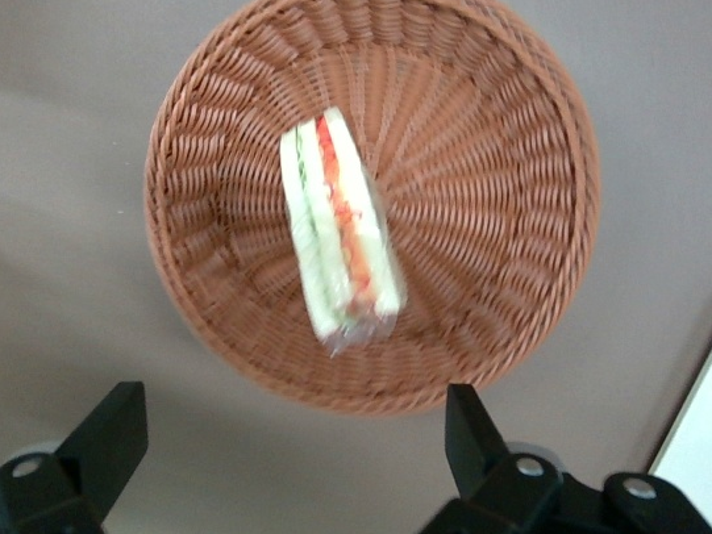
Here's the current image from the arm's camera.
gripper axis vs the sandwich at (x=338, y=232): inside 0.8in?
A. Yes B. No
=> B
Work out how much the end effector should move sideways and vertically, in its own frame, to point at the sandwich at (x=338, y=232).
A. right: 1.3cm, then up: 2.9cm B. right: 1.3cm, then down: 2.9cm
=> A
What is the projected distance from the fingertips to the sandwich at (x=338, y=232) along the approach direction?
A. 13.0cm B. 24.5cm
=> A
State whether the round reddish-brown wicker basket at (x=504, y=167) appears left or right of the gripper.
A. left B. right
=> B
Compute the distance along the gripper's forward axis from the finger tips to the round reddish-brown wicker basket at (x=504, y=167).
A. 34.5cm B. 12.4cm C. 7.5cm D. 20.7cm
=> D
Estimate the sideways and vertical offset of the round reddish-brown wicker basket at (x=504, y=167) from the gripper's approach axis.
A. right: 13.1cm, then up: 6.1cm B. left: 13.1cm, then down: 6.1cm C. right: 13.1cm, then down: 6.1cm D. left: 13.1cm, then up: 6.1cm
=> A
